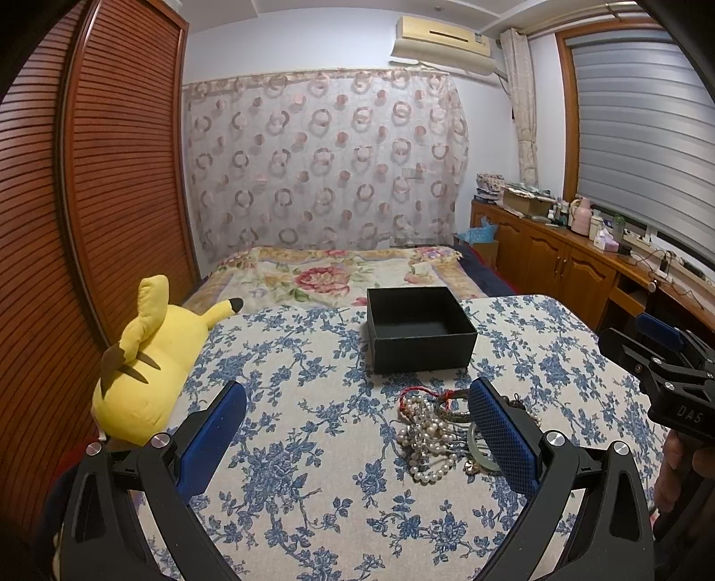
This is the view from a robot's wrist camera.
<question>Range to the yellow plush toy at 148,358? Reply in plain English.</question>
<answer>Roughly 467 mm.</answer>
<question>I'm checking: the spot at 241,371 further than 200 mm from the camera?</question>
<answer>yes</answer>
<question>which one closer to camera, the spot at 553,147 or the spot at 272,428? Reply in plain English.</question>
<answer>The spot at 272,428, it seems.</answer>
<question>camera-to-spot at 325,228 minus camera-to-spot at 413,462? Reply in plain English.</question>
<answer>It's 1947 mm deeper.</answer>
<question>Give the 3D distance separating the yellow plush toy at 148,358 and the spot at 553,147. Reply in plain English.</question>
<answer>It's about 2585 mm.</answer>
